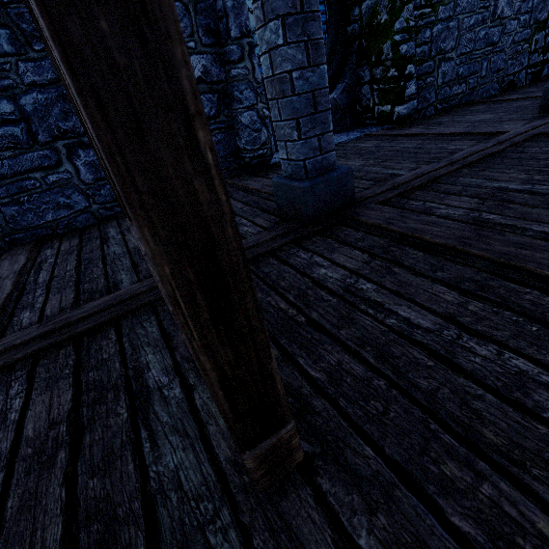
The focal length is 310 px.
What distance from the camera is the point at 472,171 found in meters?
3.05

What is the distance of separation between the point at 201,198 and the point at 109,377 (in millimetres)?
1407

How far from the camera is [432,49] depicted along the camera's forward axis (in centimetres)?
612

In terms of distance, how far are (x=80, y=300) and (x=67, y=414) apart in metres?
1.14

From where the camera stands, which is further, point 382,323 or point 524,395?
point 382,323

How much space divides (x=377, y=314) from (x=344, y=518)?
0.89 m

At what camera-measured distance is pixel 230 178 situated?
491 centimetres

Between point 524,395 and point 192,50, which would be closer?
point 524,395

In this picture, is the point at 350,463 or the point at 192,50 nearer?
the point at 350,463

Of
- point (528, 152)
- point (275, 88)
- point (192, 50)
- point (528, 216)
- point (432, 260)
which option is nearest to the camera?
point (432, 260)

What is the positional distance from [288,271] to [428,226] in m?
1.05

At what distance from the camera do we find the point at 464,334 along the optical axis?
1303 mm

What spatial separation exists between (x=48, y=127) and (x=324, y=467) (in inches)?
184

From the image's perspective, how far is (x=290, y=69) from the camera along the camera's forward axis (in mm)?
2167

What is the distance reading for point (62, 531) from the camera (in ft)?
3.22

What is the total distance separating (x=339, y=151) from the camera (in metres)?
5.18

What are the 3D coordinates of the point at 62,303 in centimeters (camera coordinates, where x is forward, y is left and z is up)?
(234, 159, -22)

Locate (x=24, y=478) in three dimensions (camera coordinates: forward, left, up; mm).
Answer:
(1163, 924, -753)

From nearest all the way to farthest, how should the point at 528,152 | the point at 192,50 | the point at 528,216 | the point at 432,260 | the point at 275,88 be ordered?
the point at 432,260
the point at 528,216
the point at 275,88
the point at 528,152
the point at 192,50

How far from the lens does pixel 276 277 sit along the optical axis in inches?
80.5

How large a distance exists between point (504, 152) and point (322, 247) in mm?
2674

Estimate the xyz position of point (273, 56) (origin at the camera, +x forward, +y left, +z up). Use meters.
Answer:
(2.20, 0.01, 1.56)

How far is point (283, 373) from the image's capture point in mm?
1328
